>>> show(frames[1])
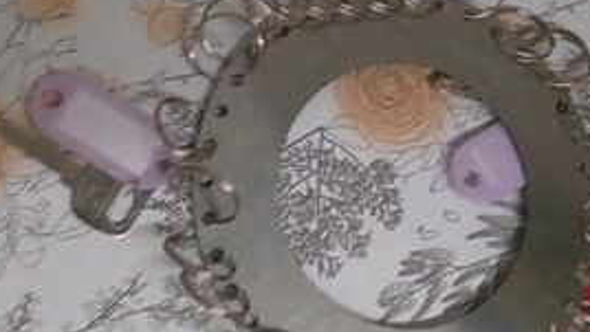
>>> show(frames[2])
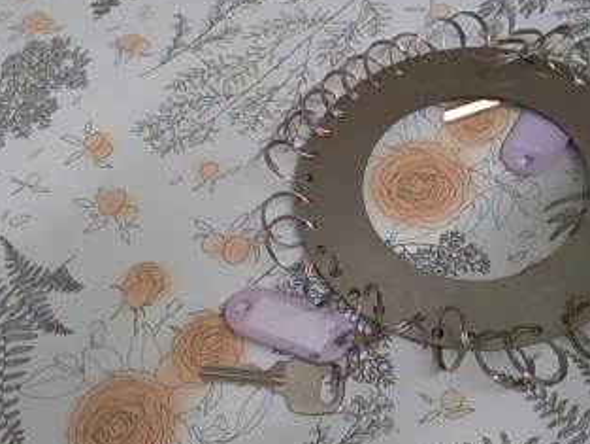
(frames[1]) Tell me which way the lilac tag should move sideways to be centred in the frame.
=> right
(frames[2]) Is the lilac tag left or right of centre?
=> right
